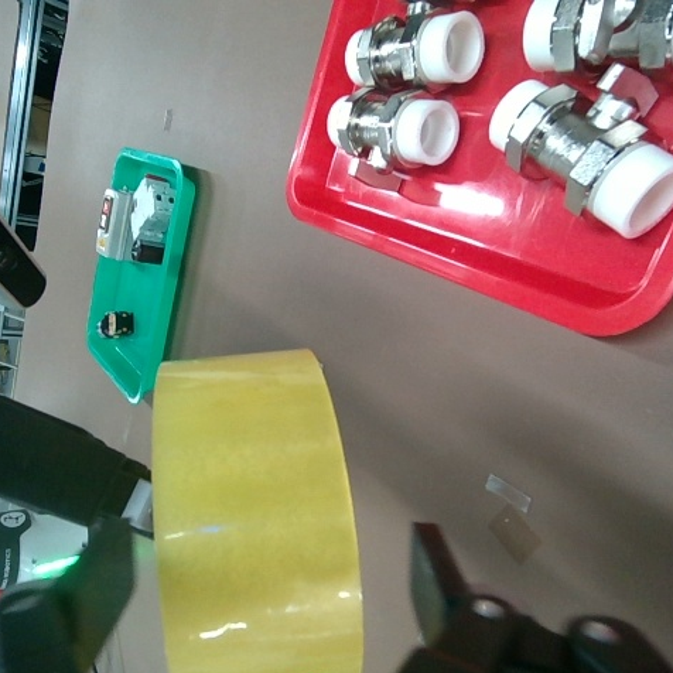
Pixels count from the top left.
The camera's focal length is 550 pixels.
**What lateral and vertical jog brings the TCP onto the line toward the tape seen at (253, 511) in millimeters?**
4 mm left and 20 mm up.

